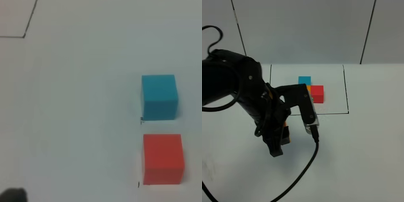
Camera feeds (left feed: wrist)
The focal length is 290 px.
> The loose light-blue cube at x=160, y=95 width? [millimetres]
Around 39 millimetres
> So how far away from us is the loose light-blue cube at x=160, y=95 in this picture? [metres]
Around 0.328 metres
